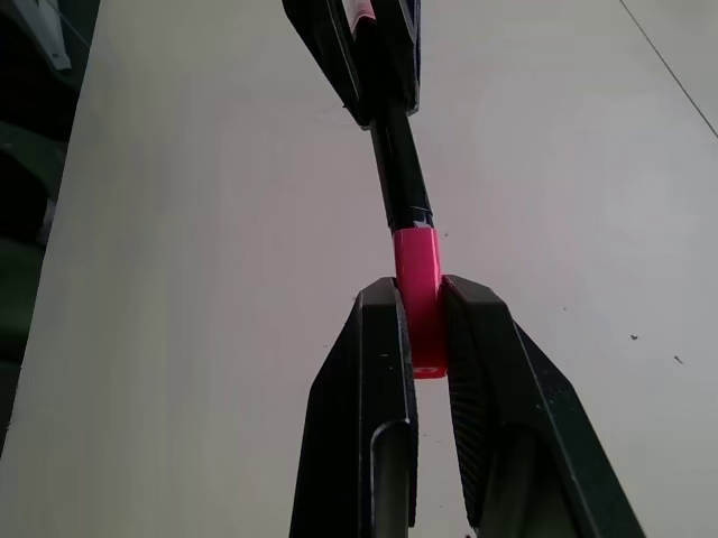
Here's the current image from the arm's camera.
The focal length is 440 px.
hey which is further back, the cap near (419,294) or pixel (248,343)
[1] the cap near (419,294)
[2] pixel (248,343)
[2]
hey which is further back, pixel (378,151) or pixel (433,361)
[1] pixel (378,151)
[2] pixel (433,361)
[1]
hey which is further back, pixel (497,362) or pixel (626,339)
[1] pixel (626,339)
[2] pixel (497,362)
[1]
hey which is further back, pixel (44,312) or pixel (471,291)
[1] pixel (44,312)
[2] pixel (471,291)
[1]
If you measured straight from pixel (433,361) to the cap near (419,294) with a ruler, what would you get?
15 mm
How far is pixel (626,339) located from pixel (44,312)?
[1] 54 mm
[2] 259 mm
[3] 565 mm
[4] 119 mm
[2]
